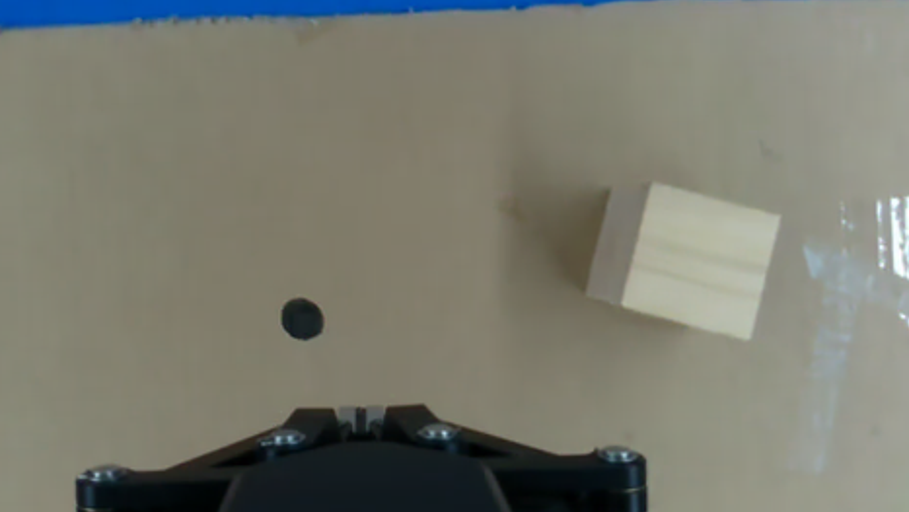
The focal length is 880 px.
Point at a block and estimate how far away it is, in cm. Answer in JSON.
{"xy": [686, 244], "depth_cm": 39.9}
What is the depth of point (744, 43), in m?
0.466
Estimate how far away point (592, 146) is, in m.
0.461
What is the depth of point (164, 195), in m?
0.454
